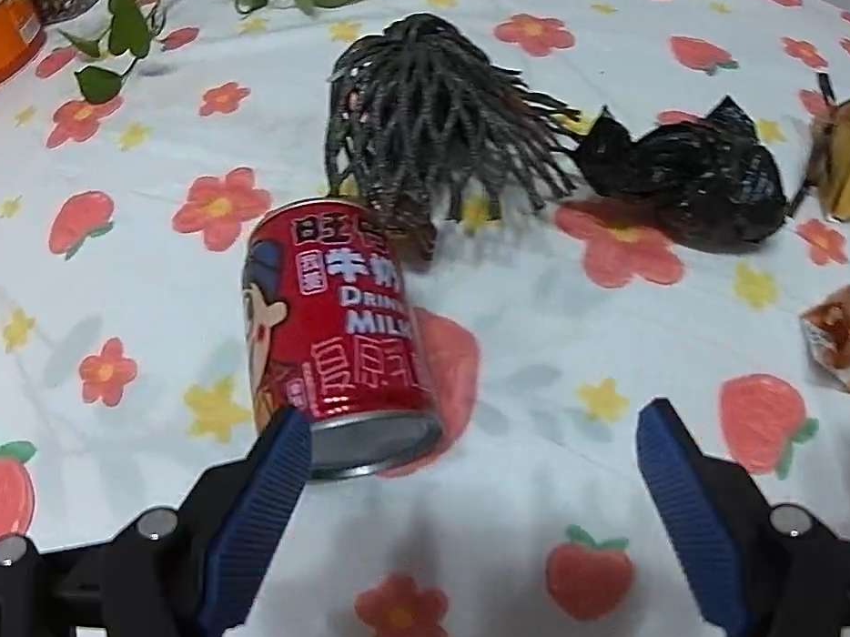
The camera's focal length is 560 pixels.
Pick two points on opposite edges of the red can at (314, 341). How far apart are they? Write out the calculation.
True span ≈ 5.7 cm
Endpoints: (249, 358), (412, 318)
Span in pixels = √((412 − 249)² + (358 − 318)²) = 168 px
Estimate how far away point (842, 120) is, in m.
0.27
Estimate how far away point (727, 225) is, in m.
0.25
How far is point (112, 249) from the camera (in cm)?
26.1
